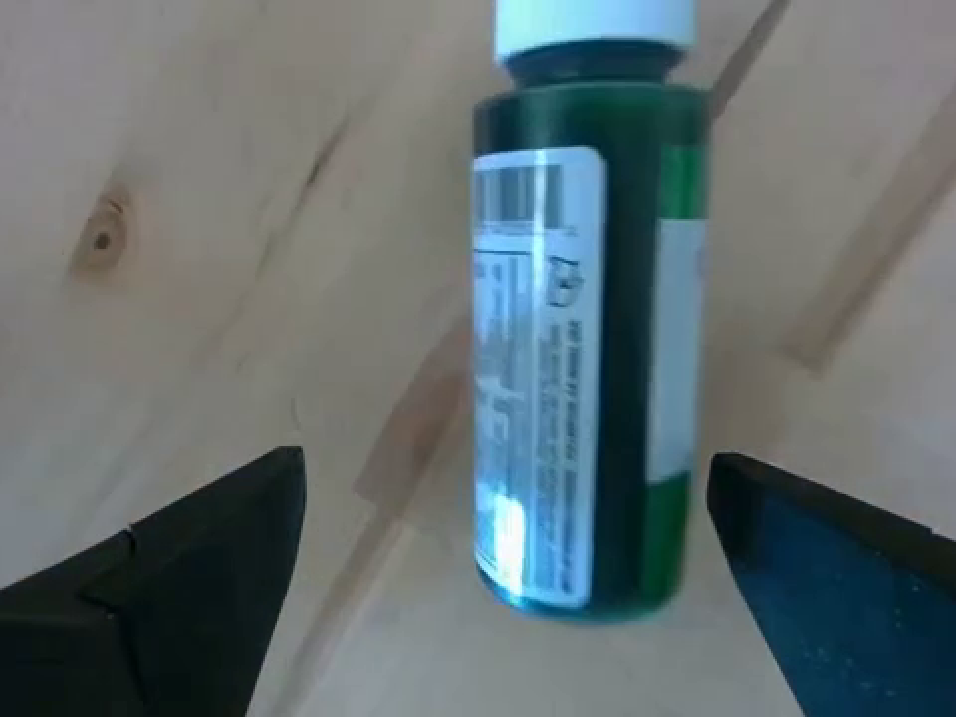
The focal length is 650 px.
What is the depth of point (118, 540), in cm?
7.2
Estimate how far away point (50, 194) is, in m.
0.113
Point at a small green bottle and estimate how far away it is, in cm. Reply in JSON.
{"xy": [590, 140], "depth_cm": 8.0}
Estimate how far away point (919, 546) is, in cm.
7.1
